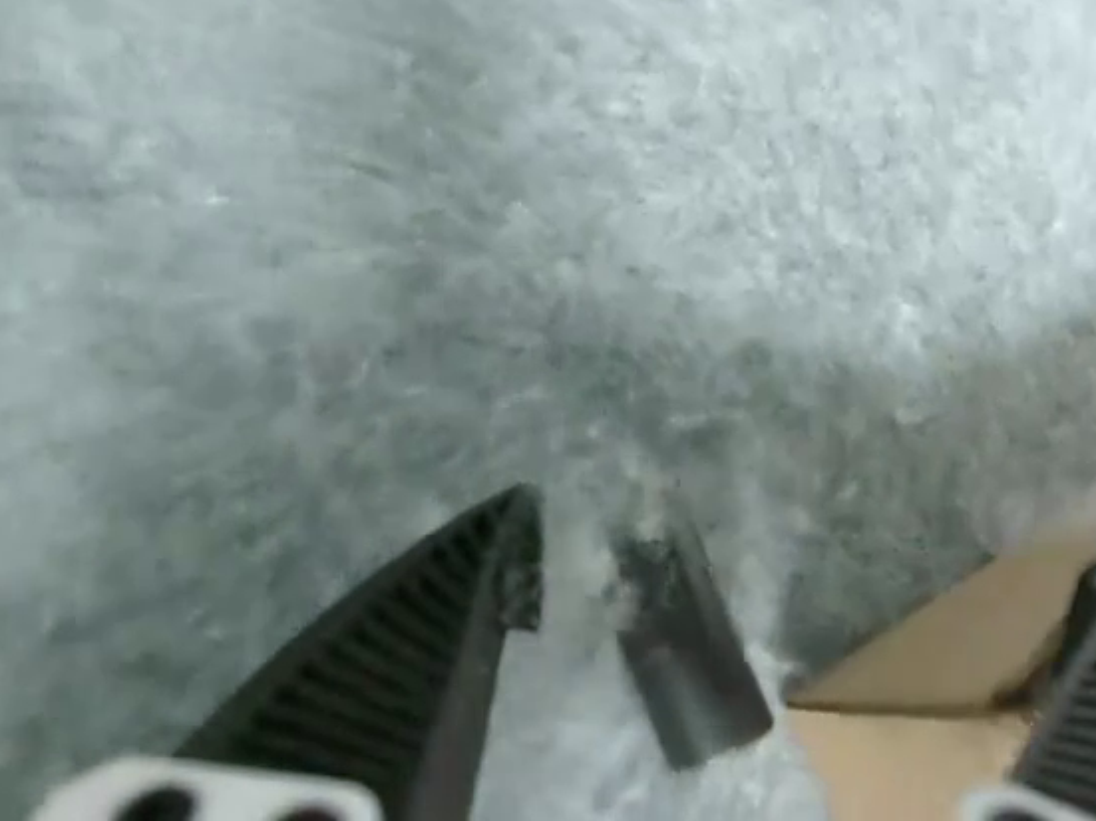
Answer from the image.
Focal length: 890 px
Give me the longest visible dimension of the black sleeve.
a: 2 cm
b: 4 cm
b
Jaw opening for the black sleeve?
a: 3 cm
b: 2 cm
b
